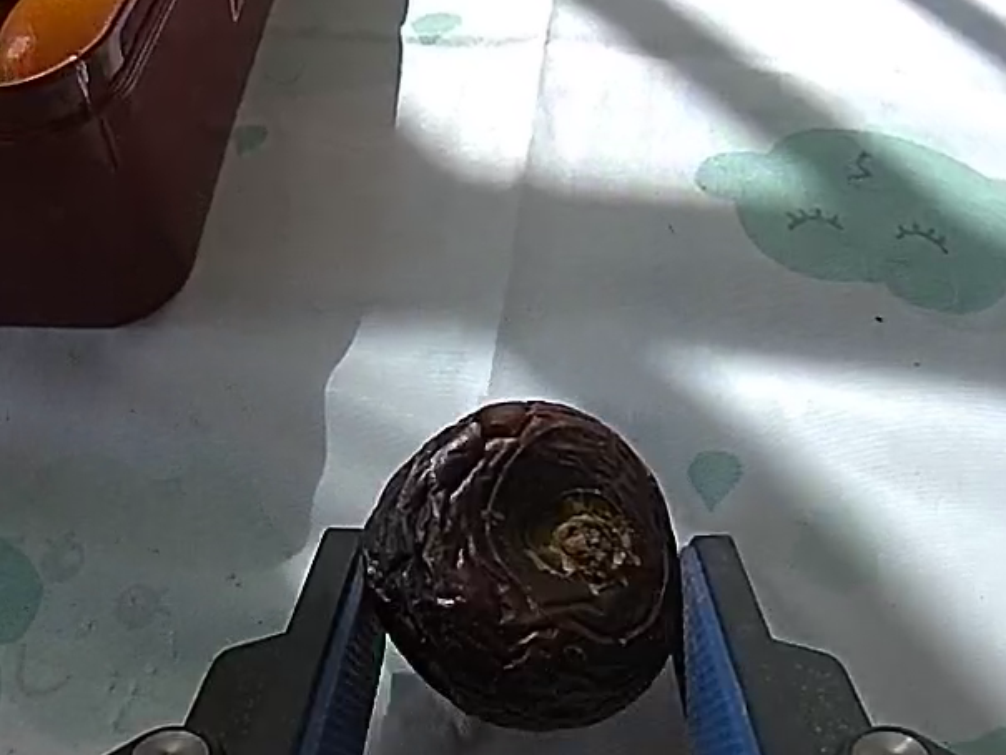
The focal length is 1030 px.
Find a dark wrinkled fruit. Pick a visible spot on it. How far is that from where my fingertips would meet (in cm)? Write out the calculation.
Where the fingertips would meet: pixel (534, 584), depth ≈ 12.9 cm
Dark wrinkled fruit: pixel (517, 549), depth ≈ 10.7 cm
Ahead = object depth − fingertip depth = 10.7 − 12.9 = -2.2 cm
Right of the fingertips ≈ -0.2 cm
Down from the fingertips ≈ -1.0 cm
Total distance = √(ahead² + right² + down²) = √((-2.2)² + (-0.2)² + (-1.0)²) = 2.4 cm
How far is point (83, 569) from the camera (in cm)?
13.6
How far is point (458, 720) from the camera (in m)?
0.12
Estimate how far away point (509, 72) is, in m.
0.21
